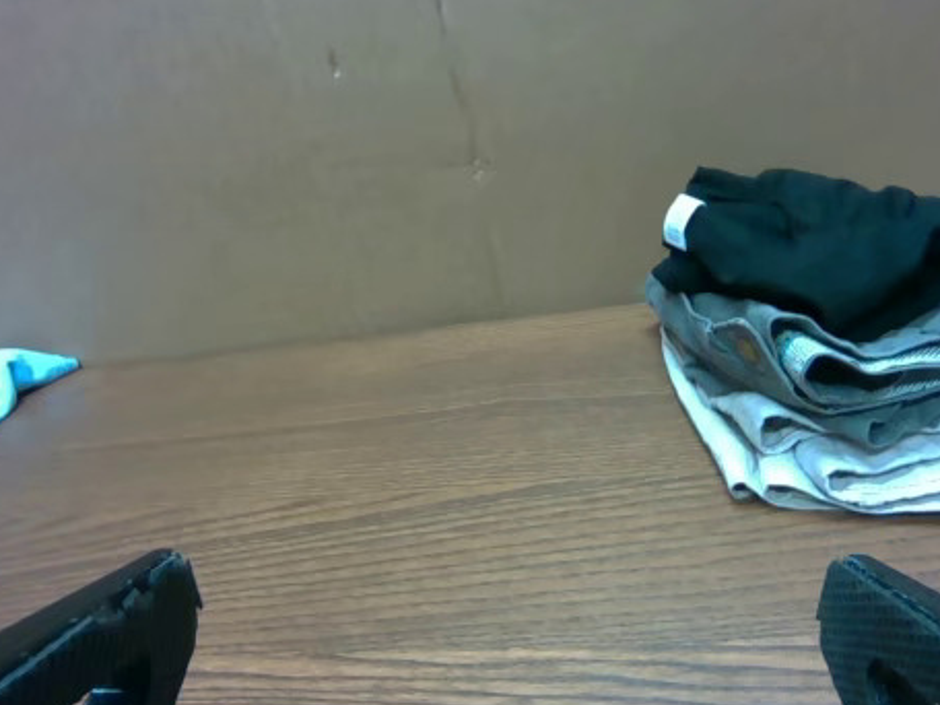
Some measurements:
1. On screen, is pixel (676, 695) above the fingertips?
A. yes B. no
B
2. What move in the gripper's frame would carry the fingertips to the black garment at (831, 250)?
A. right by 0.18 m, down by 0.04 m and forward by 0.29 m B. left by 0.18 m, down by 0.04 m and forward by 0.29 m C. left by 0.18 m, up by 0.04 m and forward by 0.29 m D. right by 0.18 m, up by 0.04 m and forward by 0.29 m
A
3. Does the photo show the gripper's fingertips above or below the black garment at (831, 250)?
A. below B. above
A
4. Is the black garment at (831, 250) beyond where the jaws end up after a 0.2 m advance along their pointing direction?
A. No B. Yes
B
